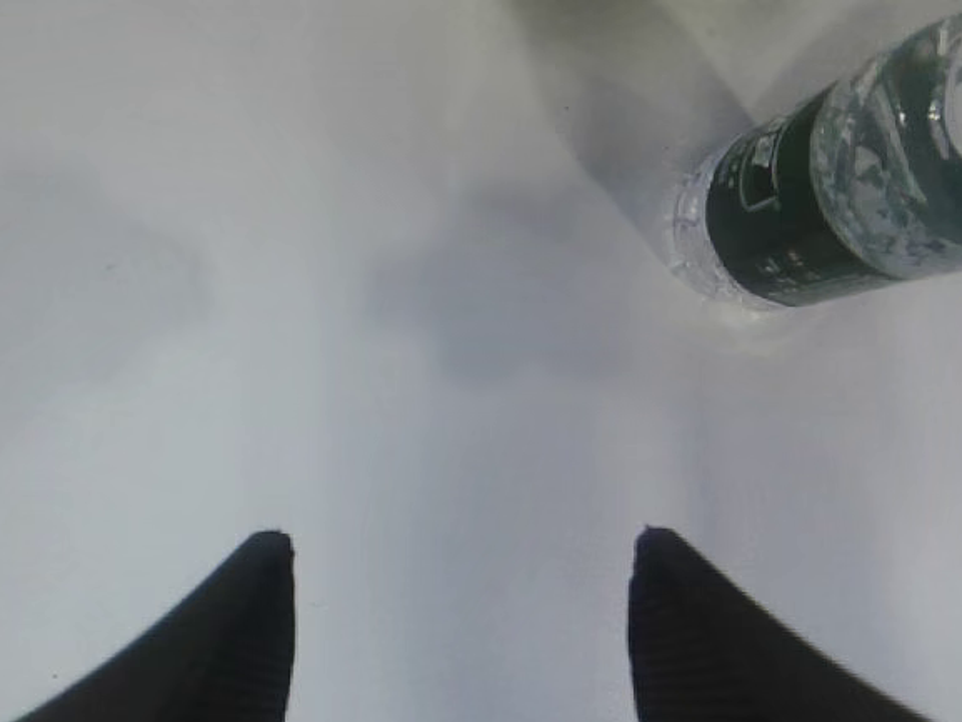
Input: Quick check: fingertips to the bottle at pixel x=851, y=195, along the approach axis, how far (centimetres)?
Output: 9.2 cm.
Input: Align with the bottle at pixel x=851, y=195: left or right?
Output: Right.
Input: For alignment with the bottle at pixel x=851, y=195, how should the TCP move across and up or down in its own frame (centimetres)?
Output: Right 9.0 cm and up 4.3 cm.
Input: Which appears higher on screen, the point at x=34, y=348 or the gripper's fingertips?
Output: The point at x=34, y=348.
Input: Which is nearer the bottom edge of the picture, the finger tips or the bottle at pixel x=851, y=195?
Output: The finger tips.
